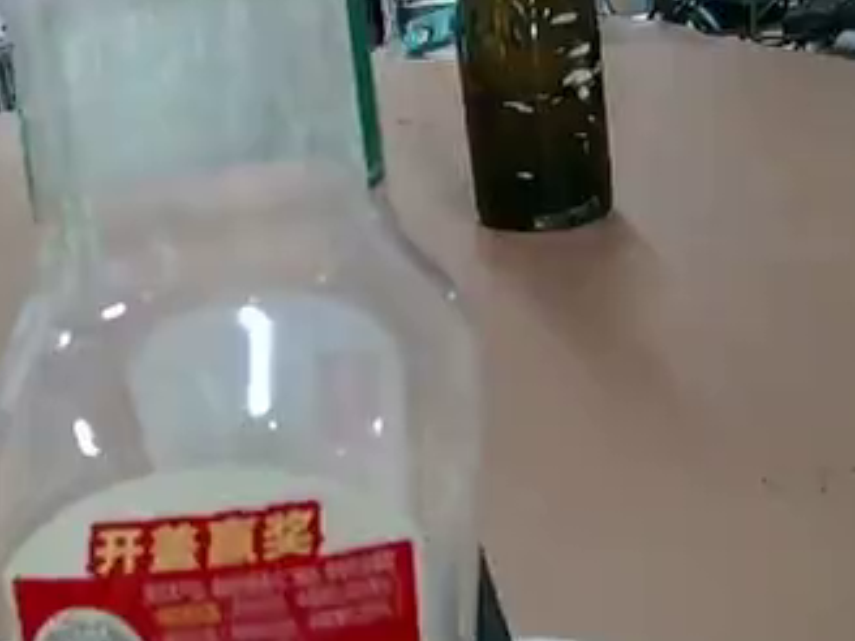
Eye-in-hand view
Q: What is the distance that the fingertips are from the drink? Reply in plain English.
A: Measured at the fingertips, my distance to the drink is 6.8 cm.
